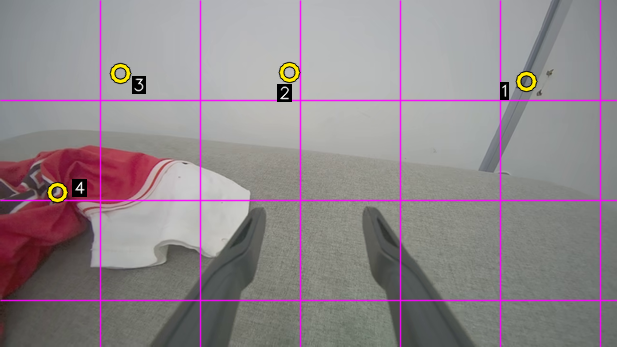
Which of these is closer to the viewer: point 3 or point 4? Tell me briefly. point 4
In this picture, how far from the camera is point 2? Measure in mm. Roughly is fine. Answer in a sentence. Its depth is about 481 millimeters.
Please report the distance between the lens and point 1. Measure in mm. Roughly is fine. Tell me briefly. Close to 460 millimeters.
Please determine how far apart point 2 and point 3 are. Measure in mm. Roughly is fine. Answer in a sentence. It's about 395 millimeters.
